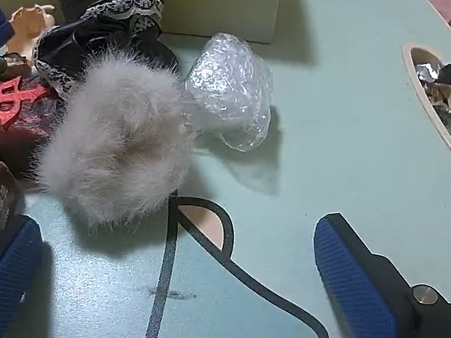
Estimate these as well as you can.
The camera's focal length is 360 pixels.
Prompt: Reading the photo right to left like a line of Arabic text, do you come to the grey fur ball after or before the photo's centre?
Response: after

Prompt: If this photo were mirrored by mistake, on which side of the grey fur ball would the bubble-wrap wad appear, left or right?
Response: left

Prompt: If this photo were rotated 180 degrees, which would then sit nearer the bottom edge, the bubble-wrap wad or the grey fur ball?
Response: the bubble-wrap wad

